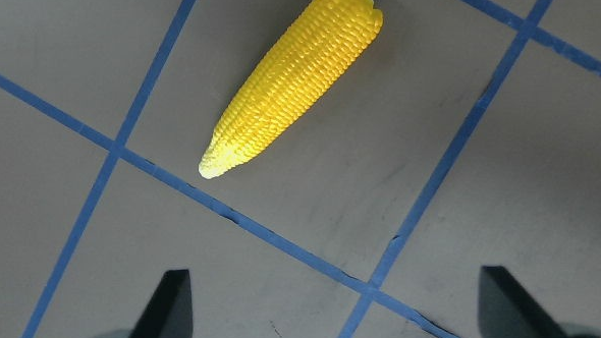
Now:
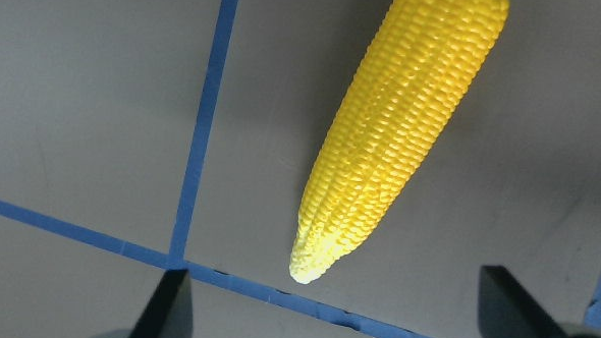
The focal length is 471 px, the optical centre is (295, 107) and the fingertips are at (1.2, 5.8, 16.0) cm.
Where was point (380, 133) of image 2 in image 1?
[278, 85]
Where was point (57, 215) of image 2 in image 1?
[37, 93]
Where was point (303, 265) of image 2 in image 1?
[208, 164]
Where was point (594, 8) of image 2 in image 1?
[442, 42]
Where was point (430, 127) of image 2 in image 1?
[312, 89]
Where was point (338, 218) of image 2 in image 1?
[239, 135]
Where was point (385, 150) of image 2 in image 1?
[279, 96]
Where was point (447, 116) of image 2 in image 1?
[326, 86]
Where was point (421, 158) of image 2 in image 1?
[303, 109]
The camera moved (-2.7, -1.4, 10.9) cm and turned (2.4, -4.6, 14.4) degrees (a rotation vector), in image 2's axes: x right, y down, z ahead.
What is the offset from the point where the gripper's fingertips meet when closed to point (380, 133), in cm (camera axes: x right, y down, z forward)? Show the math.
Same point in image 1: (278, 85)
Lens distortion: small
Without the rotation = (278, 85) rotated by (-2.4, 4.6, -14.4) degrees = (313, 105)
Shift in x = 313 - 380 = -67 px
Pixels from centre = 313 - 295 = 18 px
Depth = (focal length × move right - pixels from centre × move ahead) / shift = (471 × (-2.7) - 18 × 10.9) / (-67) = (-1271.7 - 196.2) / (-67) = -1467.9 / (-67) = 21.9 cm
Right of the camera = (x - centre x) × depth / focal length = (380 - 295) × 21.9 / 471 = 4.0 cm
Down from the camera = (y - centre y) × depth / focal length = (133 - 107) × 21.9 / 471 = 1.2 cm
From the fingertips = (right, down, depth) - fingertips = (4.0, 1.2, 21.9) - (1.2, 5.8, 16.0) = (2.8, -4.6, 5.9) cm
Would closing now pinch that exact spot? no
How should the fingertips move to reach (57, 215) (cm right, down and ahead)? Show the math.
Same point in image 1: (37, 93)
Lens distortion: small
Without the rotation = (37, 93) rotated by (-2.4, 4.6, -14.4) degrees = (90, 170)
Shift in y = 170 - 215 = -45 px
Pixels from centre = 170 - 107 = 63 px
Depth = (focal length × move down - pixels from centre × move ahead) / shift = (471 × (-1.4) - 63 × 10.9) / (-45) = (-659.4 - 686.7) / (-45) = -1346.1 / (-45) = 29.9 cm
Right of the camera = (x - centre x) × depth / focal length = (57 - 295) × 29.9 / 471 = -15.1 cm
Down from the camera = (y - centre y) × depth / focal length = (215 - 107) × 29.9 / 471 = 6.9 cm
From the fingertips = (right, down, depth) - fingertips = (-15.1, 6.9, 29.9) - (1.2, 5.8, 16.0) = (-16.3, 1.1, 13.9) cm
Would closing now pinch that exact spot? no
